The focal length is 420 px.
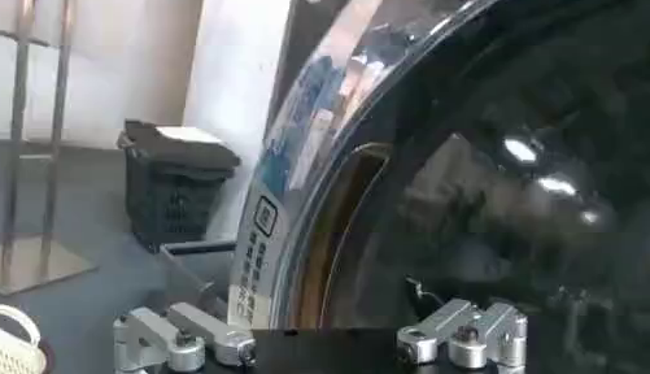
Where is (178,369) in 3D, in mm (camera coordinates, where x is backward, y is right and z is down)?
(-121, -43, 54)

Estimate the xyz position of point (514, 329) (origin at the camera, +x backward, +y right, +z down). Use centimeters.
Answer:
(-14.8, 6.4, 4.8)

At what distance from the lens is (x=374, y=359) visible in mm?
134

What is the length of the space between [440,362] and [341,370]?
0.032 m

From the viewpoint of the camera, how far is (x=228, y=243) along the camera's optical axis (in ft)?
3.966

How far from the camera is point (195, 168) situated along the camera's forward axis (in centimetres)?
153.5

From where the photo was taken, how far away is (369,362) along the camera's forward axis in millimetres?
132

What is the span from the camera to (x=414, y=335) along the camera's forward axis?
139mm

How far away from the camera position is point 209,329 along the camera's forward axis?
0.444ft

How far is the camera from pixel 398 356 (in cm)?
13.6

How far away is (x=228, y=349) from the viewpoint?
127 mm

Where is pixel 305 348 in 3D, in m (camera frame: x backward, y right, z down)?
(-0.138, -0.007, 0.053)

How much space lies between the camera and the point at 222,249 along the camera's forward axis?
1199 mm
